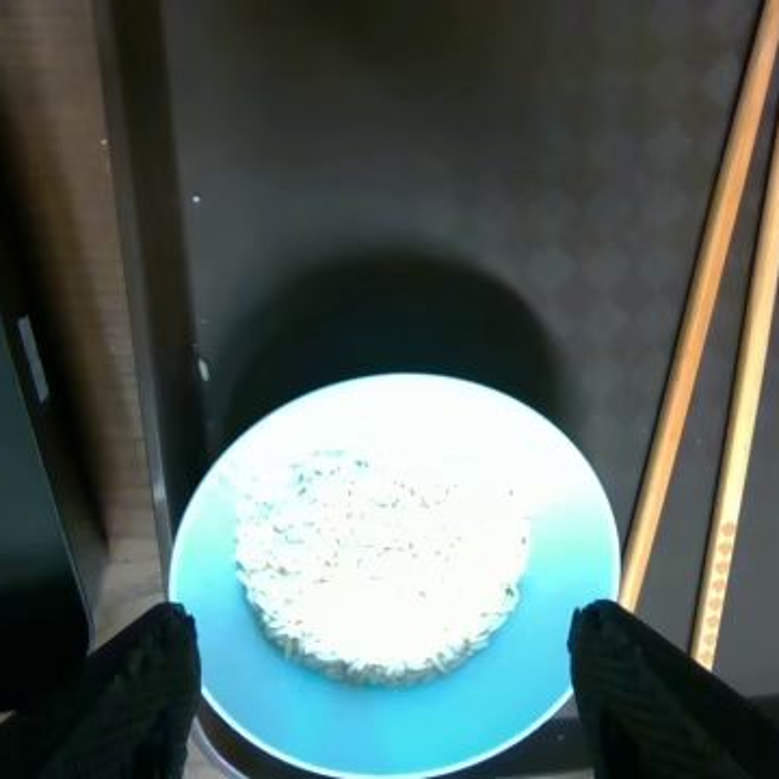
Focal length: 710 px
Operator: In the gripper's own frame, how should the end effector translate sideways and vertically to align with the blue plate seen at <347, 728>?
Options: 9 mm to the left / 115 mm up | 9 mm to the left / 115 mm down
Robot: 9 mm to the left / 115 mm down
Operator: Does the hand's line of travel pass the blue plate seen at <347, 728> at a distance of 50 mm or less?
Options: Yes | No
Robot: No
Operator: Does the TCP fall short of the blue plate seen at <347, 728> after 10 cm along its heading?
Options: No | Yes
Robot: No
